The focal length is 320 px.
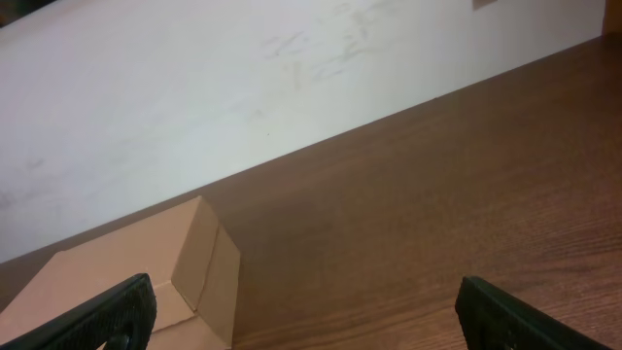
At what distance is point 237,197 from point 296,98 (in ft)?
0.70

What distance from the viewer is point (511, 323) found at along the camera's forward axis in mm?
71

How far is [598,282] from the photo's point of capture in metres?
0.23

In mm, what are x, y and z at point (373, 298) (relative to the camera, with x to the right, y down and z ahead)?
(60, 114, 287)

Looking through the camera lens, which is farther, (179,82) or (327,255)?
(179,82)

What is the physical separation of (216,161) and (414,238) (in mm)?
442

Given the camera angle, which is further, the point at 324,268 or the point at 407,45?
the point at 407,45

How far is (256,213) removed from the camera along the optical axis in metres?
0.49

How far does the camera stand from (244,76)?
568mm

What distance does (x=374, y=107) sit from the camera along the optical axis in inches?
24.00

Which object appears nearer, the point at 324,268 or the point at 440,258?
the point at 440,258

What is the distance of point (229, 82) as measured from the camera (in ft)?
1.87

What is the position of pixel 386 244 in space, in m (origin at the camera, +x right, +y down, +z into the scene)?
(0.084, 0.075, 0.337)

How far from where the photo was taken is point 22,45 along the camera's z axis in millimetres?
522

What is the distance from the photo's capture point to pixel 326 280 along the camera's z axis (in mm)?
326

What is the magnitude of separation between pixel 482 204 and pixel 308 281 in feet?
0.66

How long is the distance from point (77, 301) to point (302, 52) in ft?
1.55

